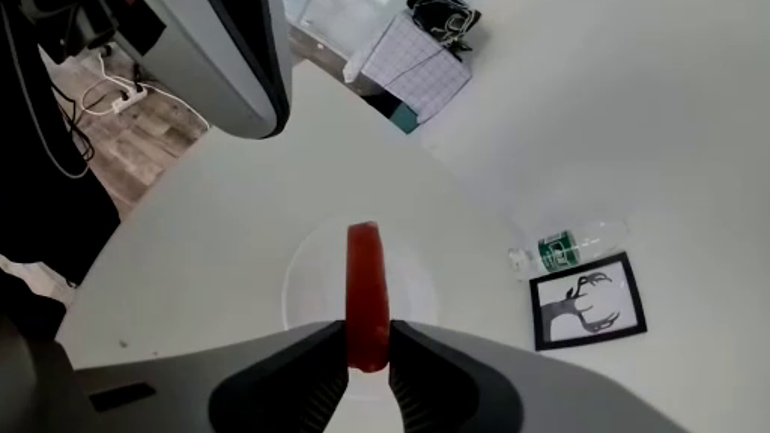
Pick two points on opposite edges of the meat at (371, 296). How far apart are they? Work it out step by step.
Actual span: about 2.0 cm
Opposite edges: (346, 296), (387, 296)
Span in the image = 387 - 346 = 41 px
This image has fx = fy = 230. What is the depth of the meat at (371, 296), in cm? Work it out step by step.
Distance = focal length * actual span / span in the image = 230 * 2.0 / 41 = 11.2 cm
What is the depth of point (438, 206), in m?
0.33
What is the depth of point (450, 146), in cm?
107.2
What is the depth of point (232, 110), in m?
0.07
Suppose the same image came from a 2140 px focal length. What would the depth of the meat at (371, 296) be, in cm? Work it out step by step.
Distance = focal length * actual span / span in the image = 2140 * 2.0 / 41 = 104.4 cm
